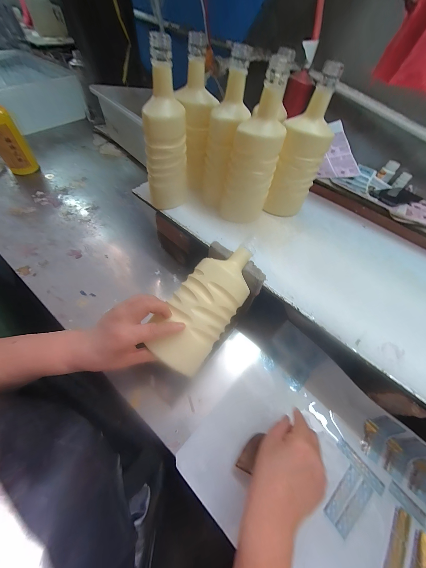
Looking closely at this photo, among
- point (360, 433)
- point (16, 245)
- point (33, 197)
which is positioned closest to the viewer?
point (360, 433)

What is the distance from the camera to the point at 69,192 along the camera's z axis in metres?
0.651

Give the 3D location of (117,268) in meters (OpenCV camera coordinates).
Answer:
(-0.237, -0.038, 0.522)

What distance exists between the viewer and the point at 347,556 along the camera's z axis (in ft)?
0.952

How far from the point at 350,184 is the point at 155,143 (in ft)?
1.828

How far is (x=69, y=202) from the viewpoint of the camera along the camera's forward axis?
625mm

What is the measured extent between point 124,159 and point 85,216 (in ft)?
1.046

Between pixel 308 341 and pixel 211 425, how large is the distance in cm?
24.2

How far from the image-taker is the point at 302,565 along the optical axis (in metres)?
0.288

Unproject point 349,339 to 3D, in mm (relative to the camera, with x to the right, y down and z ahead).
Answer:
(220, 89, 337)

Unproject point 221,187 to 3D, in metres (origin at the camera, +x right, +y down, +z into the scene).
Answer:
(0.018, -0.201, 0.438)

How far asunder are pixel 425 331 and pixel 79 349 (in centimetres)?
55.3

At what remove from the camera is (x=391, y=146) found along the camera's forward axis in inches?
24.91

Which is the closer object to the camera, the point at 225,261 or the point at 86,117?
the point at 225,261

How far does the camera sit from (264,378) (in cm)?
41.2

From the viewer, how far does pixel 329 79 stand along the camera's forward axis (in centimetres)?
33.3

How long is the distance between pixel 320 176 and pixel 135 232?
57.0 cm

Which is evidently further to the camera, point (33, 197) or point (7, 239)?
point (33, 197)

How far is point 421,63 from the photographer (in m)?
0.298

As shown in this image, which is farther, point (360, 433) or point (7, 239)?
point (7, 239)

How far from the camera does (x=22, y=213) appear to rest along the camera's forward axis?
0.575 meters

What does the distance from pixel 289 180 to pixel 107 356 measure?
1.545ft

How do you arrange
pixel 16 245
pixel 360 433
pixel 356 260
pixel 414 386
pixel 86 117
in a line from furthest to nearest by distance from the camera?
1. pixel 86 117
2. pixel 16 245
3. pixel 356 260
4. pixel 360 433
5. pixel 414 386
